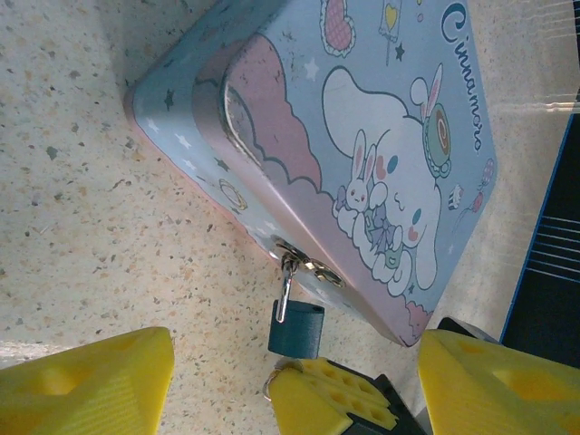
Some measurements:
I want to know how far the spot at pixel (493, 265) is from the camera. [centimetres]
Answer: 51.4 centimetres, roughly.
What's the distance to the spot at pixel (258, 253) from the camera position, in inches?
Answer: The depth is 7.8 inches.
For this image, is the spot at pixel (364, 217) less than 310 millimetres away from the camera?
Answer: yes
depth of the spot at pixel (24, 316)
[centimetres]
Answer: The camera is 12.8 centimetres from the spot at pixel (24, 316).
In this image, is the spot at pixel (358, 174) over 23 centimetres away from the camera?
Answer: no
